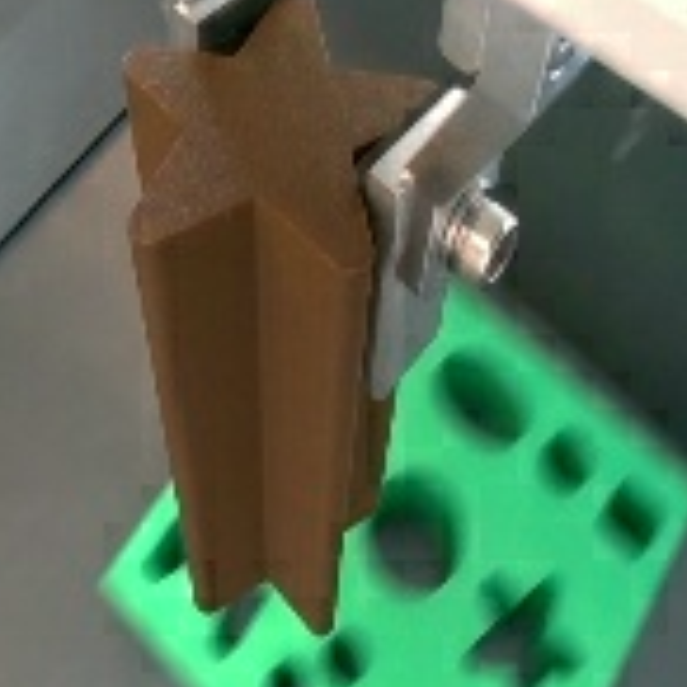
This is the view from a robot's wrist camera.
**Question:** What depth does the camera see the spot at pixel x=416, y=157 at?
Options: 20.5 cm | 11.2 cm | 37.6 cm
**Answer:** 11.2 cm

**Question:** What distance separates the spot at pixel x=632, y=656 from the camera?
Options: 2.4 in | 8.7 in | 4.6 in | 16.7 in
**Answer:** 16.7 in

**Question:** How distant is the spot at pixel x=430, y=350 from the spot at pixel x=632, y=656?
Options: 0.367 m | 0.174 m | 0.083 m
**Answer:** 0.174 m

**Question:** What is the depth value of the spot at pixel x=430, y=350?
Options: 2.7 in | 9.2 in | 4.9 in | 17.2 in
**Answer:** 17.2 in

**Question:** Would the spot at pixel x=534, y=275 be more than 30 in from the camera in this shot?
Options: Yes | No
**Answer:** No

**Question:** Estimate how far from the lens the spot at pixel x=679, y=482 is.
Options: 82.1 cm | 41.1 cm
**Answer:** 41.1 cm

